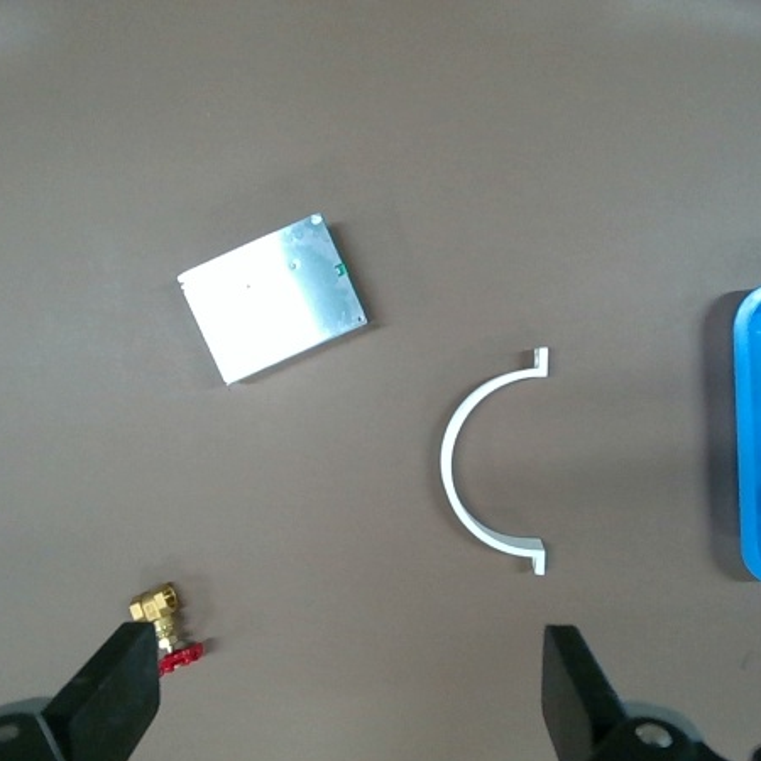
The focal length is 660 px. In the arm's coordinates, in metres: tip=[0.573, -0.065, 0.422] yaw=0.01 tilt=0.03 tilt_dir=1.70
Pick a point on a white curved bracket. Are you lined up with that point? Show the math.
White curved bracket: pixel (514, 545)
Going straight down, the gripper lands at: (382, 454)
Gap right in the picture ≈ 0.116 m
Gap up in the picture ≈ -0.080 m
Picture right, in the arm's axes = (cos(yaw), sin(yaw)) = (cos(0.01), sin(0.01)) = (1.000, 0.010)
Picture up, in the arm's axes = (-sin(yaw), cos(yaw)) = (-0.010, 1.000)
Move = gap right * picture right + gap up * picture up = 0.116 * (1.000, 0.010) + (-0.080) * (-0.010, 1.000) = (0.117, -0.079) m
Goal = tip + move = (0.573, -0.065) + (0.117, -0.079) = (0.690, -0.144) m
Length of the move = sqrt(0.117^2 + (-0.079)^2) = 0.141 m
Lined up (within 0.02 m)? 0.141 >= 0.02, so no
